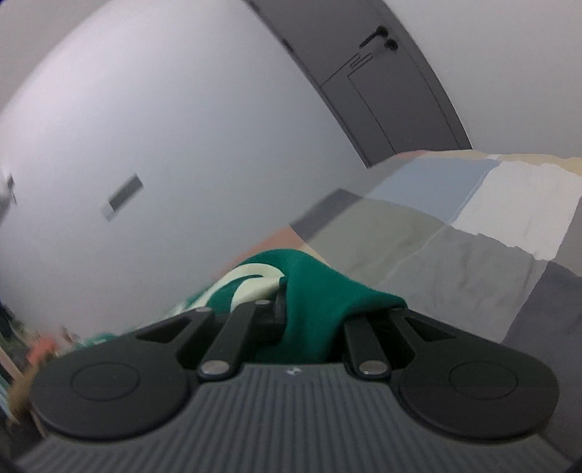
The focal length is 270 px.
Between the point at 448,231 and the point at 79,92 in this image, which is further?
the point at 79,92

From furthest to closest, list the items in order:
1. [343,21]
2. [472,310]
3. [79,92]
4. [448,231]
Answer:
[79,92], [343,21], [448,231], [472,310]

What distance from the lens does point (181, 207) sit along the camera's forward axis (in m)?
1.552

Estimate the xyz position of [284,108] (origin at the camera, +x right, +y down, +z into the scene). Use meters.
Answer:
(-0.058, -0.729, 1.647)

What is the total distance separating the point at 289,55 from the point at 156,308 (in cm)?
192.1

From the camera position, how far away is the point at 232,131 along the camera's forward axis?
157.6 cm

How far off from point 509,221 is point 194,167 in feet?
5.214

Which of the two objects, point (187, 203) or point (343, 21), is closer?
point (343, 21)

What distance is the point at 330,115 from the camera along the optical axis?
1.737 meters

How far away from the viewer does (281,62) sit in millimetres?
1599

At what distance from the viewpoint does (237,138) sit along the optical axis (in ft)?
5.222

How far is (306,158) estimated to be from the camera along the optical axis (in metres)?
1.724

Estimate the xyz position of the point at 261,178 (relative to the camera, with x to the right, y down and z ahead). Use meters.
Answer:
(-0.200, -0.269, 1.663)

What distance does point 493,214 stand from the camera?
27.2cm

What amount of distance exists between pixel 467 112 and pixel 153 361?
3.744 ft

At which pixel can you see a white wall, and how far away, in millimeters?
(145, 145), 1435 millimeters

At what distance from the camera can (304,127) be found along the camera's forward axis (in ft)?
5.567

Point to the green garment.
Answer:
(313, 291)

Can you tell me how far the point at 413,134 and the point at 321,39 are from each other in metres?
0.712
